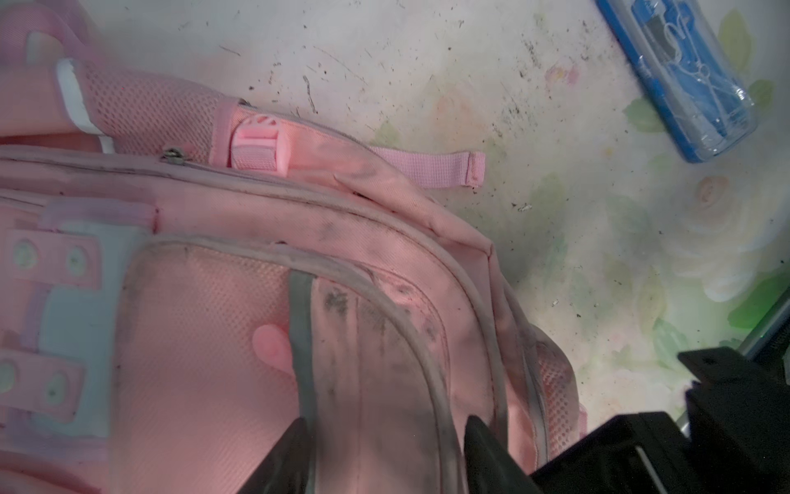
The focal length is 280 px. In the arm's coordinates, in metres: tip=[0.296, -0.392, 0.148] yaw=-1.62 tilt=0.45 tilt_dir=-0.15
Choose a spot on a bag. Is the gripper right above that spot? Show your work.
Bag: pixel (166, 186)
Spot straight below the gripper: (373, 332)
Offset right in the picture ≈ -0.106 m
Offset up in the picture ≈ 0.090 m
Picture right, in the arm's axes = (cos(yaw), sin(yaw)) = (cos(-1.62), sin(-1.62)) = (-0.049, -0.999)
Picture up, in the arm's axes = (-sin(yaw), cos(yaw)) = (0.999, -0.049)
Move = offset right × picture right + offset up × picture up = -0.106 × (-0.049, -0.999) + 0.090 × (0.999, -0.049) = (0.095, 0.101) m
Target = tip + move = (0.296, -0.392) + (0.095, 0.101) = (0.391, -0.291) m
Length of the move = √(0.095² + 0.101²) = 0.139 m
Lined up (within 0.02 m)? 0.139 ≥ 0.02, so no
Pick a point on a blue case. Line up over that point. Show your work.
Blue case: pixel (703, 101)
Spot straight below the gripper: (373, 332)
Offset right in the picture ≈ 0.257 m
Offset up in the picture ≈ 0.170 m
Picture right, in the arm's axes = (cos(yaw), sin(yaw)) = (cos(-1.62), sin(-1.62)) = (-0.049, -0.999)
Picture up, in the arm's axes = (-sin(yaw), cos(yaw)) = (0.999, -0.049)
Move = offset right × picture right + offset up × picture up = 0.257 × (-0.049, -0.999) + 0.170 × (0.999, -0.049) = (0.157, -0.265) m
Target = tip + move = (0.296, -0.392) + (0.157, -0.265) = (0.453, -0.657) m
Length of the move = √(0.157² + (-0.265)²) = 0.308 m
Lined up to begin with (within 0.02 m)? 0.308 ≥ 0.02, so no
